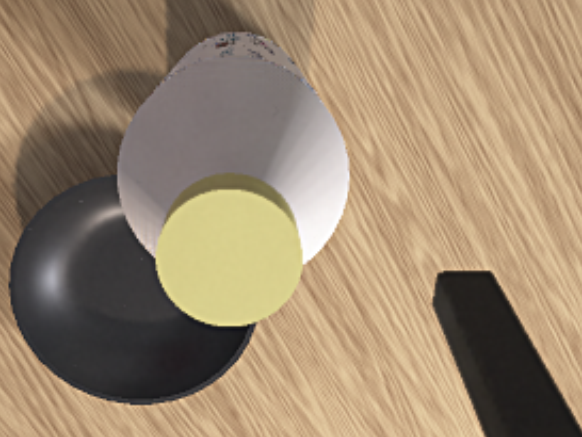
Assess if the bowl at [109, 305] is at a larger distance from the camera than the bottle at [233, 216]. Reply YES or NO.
YES
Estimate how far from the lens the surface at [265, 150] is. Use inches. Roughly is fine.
7 inches, roughly.
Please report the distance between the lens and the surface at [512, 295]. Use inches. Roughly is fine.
15 inches, roughly.
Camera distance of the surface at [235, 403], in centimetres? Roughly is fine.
It's 39 centimetres away.
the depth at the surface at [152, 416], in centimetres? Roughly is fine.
It's about 39 centimetres away.
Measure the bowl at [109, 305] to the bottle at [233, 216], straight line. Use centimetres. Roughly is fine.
Somewhere around 24 centimetres.
